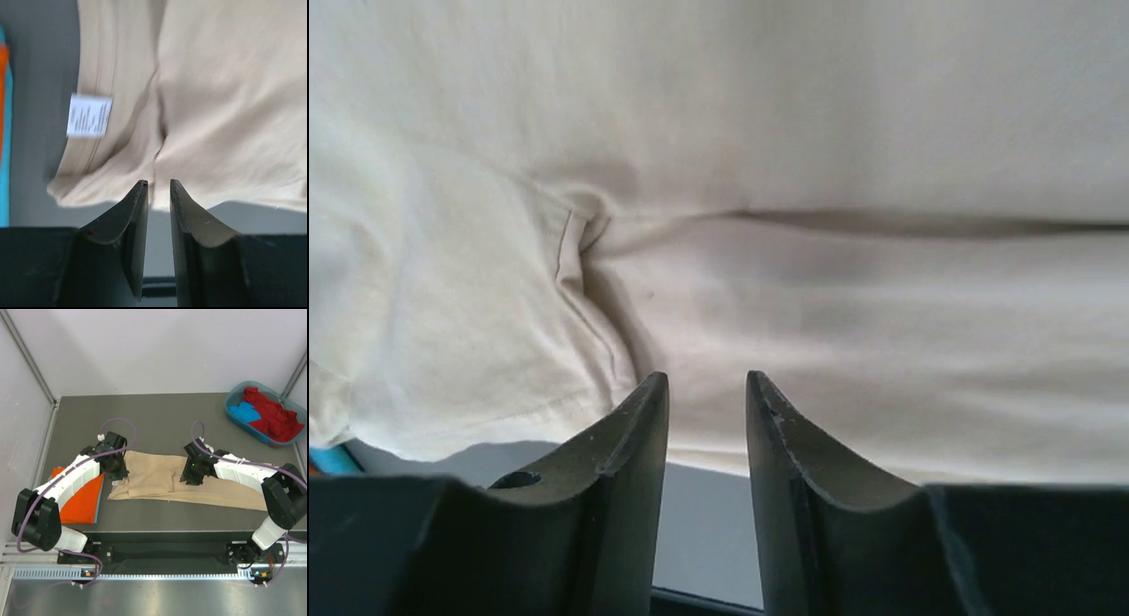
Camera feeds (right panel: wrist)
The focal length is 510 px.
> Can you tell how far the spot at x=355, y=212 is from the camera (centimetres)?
21.9
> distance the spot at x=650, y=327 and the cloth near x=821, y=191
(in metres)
0.084
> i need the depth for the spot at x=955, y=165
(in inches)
4.9
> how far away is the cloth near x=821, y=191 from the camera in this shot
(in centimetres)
13.9
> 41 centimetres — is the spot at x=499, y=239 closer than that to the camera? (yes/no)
yes
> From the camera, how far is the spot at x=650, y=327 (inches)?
7.5
